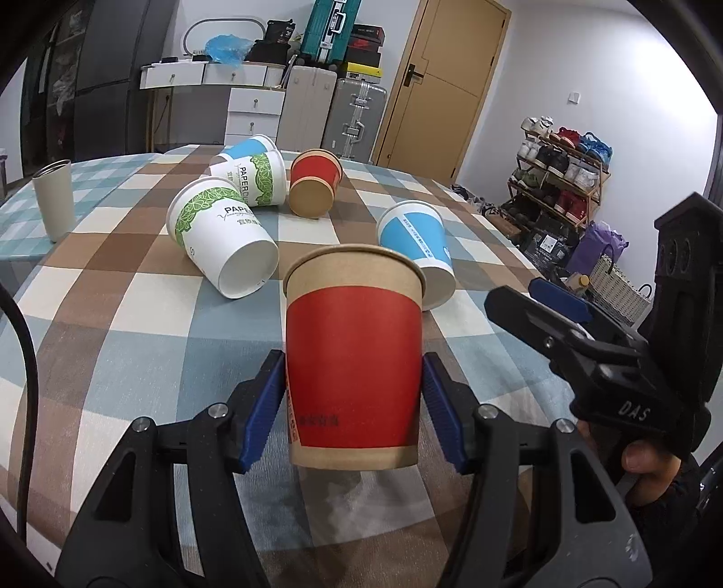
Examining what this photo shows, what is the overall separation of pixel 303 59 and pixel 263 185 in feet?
5.544

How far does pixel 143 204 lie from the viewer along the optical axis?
267 millimetres

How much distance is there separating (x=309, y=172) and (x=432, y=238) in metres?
0.173

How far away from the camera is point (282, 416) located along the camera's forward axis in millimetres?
138

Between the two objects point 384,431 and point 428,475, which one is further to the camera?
point 428,475

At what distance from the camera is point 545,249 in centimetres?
134.3

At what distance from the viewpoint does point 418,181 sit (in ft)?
2.110

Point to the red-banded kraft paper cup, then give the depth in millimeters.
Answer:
[355,362], 100 millimeters

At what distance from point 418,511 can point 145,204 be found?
0.408m

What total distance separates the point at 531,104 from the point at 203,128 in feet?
9.042

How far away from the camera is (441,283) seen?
0.218 metres

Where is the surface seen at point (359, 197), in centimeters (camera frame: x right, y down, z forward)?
(0.8, -13.9, 43.1)

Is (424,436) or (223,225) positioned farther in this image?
(223,225)

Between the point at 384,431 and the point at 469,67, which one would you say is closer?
the point at 384,431

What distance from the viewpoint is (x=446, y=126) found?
2283 millimetres

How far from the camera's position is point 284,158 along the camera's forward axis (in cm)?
51.6

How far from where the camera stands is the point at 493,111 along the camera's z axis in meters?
2.134

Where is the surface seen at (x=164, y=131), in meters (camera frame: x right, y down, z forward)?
(-1.494, -1.196, 1.544)

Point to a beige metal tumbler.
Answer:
(54, 199)
